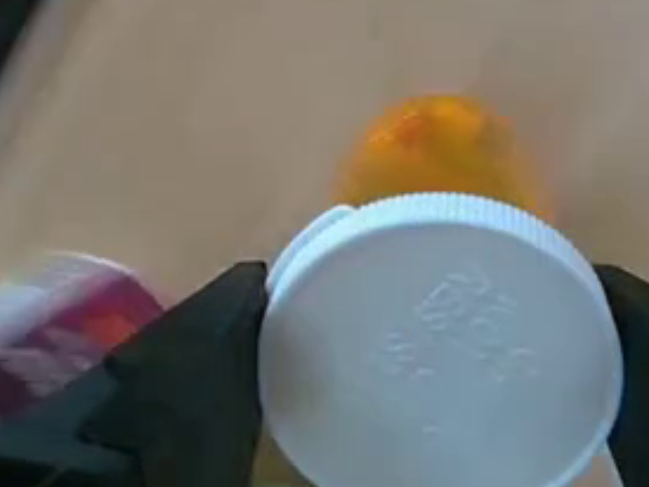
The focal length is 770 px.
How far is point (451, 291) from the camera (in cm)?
8.9
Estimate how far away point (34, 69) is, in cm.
17.3
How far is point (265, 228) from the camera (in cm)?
17.3
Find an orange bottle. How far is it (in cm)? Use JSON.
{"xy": [423, 152], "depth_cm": 16.1}
